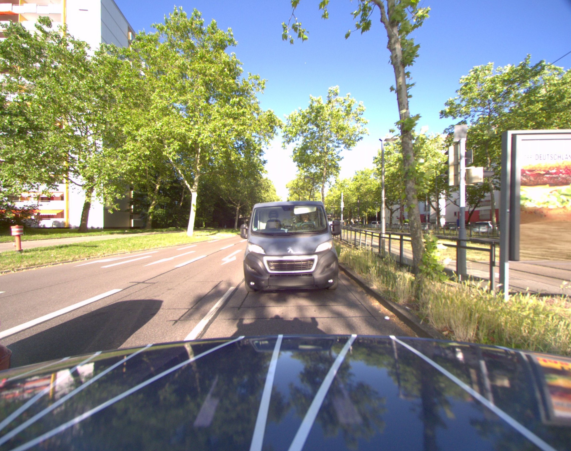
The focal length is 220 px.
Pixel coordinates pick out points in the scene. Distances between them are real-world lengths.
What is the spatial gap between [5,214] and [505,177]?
27216mm

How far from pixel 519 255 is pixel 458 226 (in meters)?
2.69

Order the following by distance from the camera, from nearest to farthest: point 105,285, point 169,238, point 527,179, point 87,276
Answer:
point 527,179
point 105,285
point 87,276
point 169,238

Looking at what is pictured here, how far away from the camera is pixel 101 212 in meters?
34.0

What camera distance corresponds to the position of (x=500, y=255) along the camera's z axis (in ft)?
11.2

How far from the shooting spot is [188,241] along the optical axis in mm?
18993

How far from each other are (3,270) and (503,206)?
14428 millimetres

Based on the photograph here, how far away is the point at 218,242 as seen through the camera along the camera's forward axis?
20332 mm

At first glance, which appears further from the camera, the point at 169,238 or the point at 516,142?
the point at 169,238

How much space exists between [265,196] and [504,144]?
46.9m

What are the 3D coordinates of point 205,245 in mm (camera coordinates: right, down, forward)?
(-6623, 1660, 17651)

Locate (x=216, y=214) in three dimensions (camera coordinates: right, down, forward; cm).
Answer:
(-1742, -278, 5343)

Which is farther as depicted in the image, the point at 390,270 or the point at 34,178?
the point at 34,178

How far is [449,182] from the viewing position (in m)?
5.90

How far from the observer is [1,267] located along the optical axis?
7849 mm

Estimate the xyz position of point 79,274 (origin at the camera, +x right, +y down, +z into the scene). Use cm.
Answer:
(-766, 181, 784)

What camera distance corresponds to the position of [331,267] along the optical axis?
4321 millimetres

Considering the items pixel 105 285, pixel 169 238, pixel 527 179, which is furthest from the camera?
pixel 169 238

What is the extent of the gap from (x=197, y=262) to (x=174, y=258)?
1.89 meters

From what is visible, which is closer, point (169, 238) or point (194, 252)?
point (194, 252)

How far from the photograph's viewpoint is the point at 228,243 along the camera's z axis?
19.4 meters

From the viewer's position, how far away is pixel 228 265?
9.11m

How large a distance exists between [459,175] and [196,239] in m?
20.2
